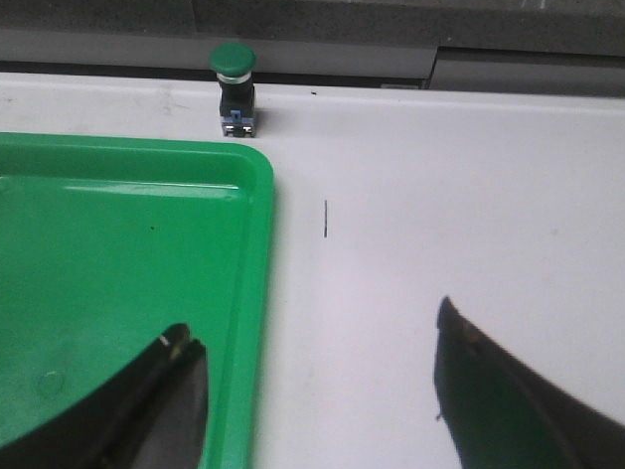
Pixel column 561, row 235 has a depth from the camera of 397 millimeters.
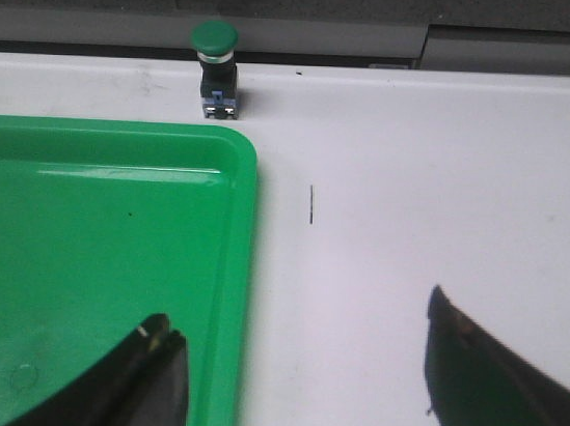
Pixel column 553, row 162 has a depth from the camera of 428 millimeters.
